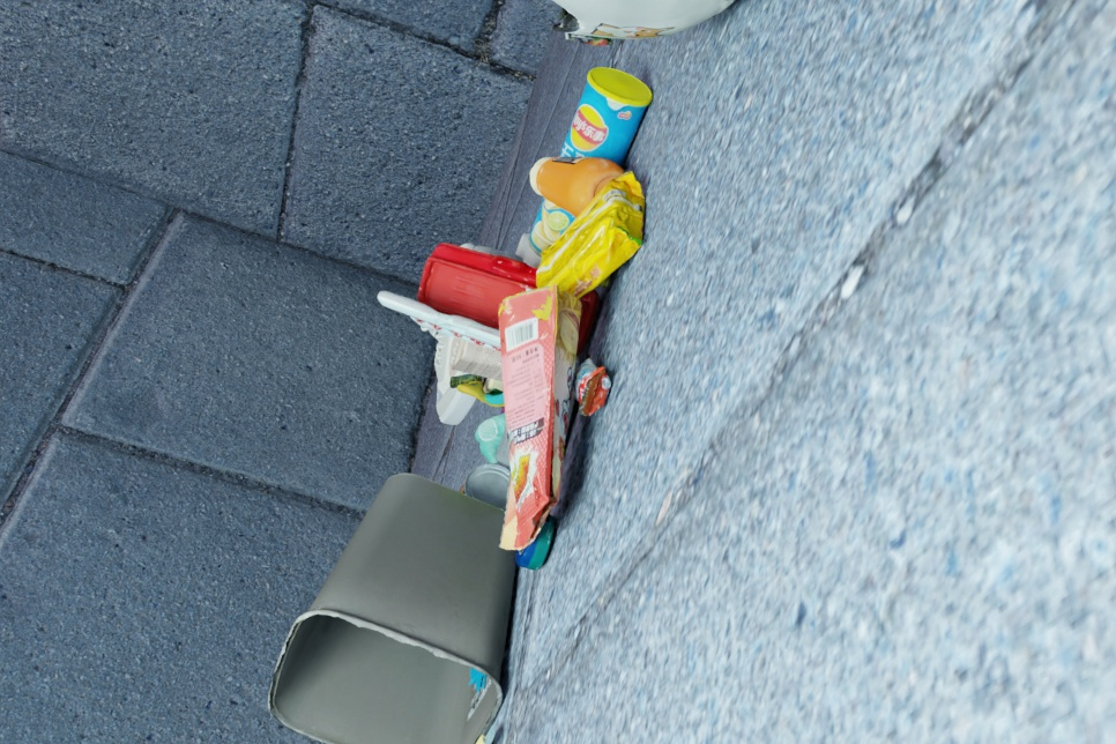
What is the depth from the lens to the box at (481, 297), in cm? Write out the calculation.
Edge pixels: (423, 267), (597, 319)
Real size across the view: about 18.0 cm
Size in the image = sqrt((597 - 423)^2 + (319 - 267)^2) = 182 px
Focal length: about 1060 px
Distance from the camera = focal length * real size / size in the image = 1060 * 18.0 / 182 = 104.8 cm
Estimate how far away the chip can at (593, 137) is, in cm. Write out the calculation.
Edge pixels: (613, 68), (532, 265)
Real size across the view: about 23.4 cm
Size in the image = sqrt((613 - 532)^2 + (265 - 68)^2) = 213 px
Distance from the camera = focal length * real size / size in the image = 1060 * 23.4 / 213 = 116.5 cm
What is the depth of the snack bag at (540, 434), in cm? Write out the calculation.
Edge pixels: (531, 289), (531, 542)
Real size across the view: about 21.3 cm
Size in the image = 542 - 289 = 253 px
Distance from the camera = focal length * real size / size in the image = 1060 * 21.3 / 253 = 89.2 cm
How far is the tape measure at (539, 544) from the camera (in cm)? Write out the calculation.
Edge pixels: (557, 521), (518, 566)
Real size across the view: about 5.3 cm
Size in the image = sqrt((557 - 518)^2 + (566 - 521)^2) = 60 px
Distance from the camera = focal length * real size / size in the image = 1060 * 5.3 / 60 = 93.6 cm
